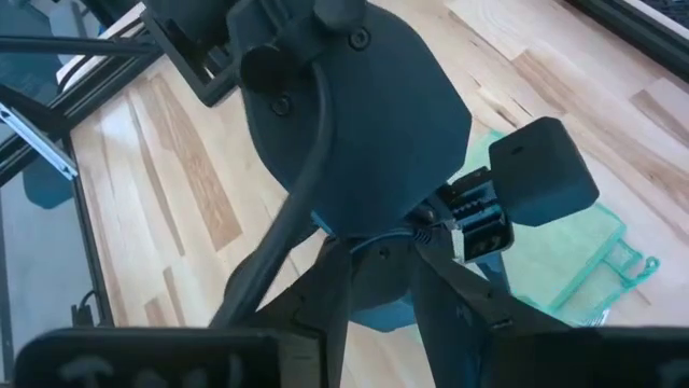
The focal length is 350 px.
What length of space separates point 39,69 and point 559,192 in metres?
0.896

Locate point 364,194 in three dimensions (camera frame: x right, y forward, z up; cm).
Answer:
(0.6, 11.0, 0.1)

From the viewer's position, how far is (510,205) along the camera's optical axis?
0.170 metres

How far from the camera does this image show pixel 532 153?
174 mm

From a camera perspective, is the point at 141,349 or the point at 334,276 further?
the point at 334,276

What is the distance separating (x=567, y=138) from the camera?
0.559ft

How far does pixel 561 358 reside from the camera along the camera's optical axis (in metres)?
0.040

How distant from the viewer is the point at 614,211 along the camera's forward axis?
13.11 inches

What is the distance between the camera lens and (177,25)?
0.493ft

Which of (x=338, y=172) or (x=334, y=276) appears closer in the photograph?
(x=334, y=276)

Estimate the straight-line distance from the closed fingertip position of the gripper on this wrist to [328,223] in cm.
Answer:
1.9

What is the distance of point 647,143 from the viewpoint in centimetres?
34.1

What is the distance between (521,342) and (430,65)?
78 mm

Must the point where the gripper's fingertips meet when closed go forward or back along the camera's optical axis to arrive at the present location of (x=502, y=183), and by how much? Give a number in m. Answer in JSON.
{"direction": "forward", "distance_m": 0.066}

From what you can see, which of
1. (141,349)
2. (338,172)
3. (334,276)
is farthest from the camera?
(338,172)

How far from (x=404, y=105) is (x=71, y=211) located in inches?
26.81

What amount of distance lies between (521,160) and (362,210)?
0.357ft

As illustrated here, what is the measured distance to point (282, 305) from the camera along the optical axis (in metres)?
0.067

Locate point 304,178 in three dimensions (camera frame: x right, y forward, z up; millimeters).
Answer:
(-12, 97, 5)

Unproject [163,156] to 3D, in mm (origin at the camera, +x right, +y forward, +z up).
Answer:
(-291, 553, 63)

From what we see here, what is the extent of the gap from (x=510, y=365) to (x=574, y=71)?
437 millimetres

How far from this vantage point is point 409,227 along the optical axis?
0.155 m

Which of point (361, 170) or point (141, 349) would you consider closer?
point (141, 349)

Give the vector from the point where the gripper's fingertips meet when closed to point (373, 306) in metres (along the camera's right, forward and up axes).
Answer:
(0.001, 0.048, -0.031)

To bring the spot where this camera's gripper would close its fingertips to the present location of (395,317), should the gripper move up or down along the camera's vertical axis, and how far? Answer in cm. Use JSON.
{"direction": "down", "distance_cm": 4.1}

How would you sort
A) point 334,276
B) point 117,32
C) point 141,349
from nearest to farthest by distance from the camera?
point 141,349, point 334,276, point 117,32

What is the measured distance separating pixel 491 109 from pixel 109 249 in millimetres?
574
